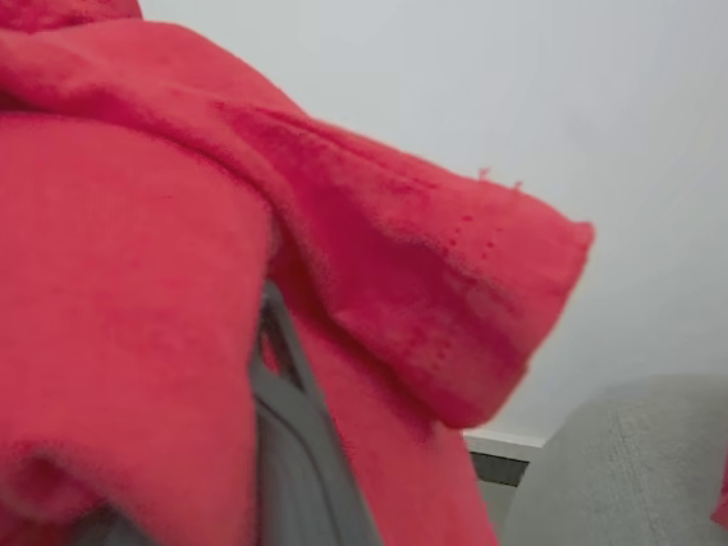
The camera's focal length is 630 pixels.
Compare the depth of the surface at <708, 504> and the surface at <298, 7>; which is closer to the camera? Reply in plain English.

Comparing how far the surface at <708, 504> and the surface at <298, 7> are from the camera, the nearer is the surface at <708, 504>.

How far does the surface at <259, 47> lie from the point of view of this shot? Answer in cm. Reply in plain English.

In this image, the depth of the surface at <259, 47> is roughly 58.8 cm.

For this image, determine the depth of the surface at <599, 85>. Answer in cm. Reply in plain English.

Looking through the camera, the surface at <599, 85> is about 58.0 cm away.

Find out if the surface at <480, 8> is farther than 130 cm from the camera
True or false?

false

